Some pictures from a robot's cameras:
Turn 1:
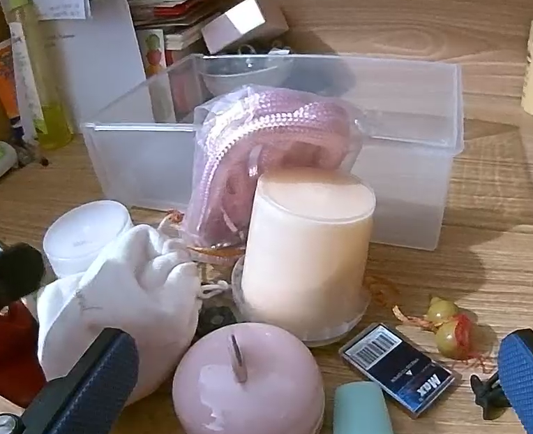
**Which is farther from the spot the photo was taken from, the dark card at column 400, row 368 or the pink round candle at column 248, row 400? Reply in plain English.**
The dark card sits farther back.

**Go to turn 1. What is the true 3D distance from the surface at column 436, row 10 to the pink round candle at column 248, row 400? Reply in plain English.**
It comes to 431 millimetres.

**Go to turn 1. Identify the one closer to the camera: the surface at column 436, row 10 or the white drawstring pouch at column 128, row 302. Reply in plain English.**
That's the white drawstring pouch at column 128, row 302.

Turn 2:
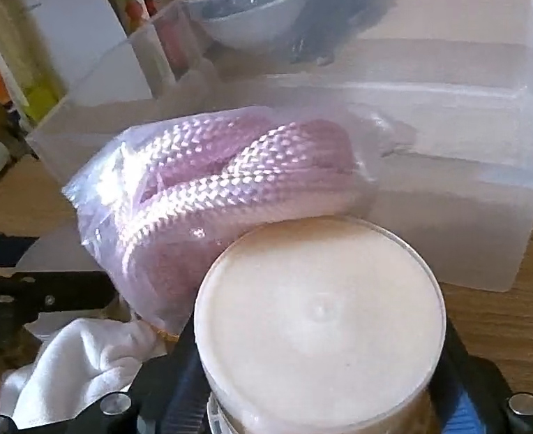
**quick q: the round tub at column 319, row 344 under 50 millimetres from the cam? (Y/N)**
N.

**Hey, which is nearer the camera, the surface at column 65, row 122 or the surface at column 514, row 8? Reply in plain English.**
The surface at column 514, row 8, by the look of it.

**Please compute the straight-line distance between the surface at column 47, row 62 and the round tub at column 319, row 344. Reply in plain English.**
Approximately 424 millimetres.

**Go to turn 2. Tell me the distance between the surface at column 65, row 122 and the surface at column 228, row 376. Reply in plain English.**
About 212 millimetres apart.

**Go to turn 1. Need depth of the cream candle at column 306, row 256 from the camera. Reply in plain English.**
Depth: 174 millimetres.

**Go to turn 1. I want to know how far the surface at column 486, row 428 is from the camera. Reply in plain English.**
That's 151 millimetres.

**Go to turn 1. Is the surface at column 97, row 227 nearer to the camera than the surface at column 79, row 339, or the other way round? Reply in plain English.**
The surface at column 79, row 339, by the look of it.

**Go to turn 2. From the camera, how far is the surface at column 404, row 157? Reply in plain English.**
About 123 millimetres.

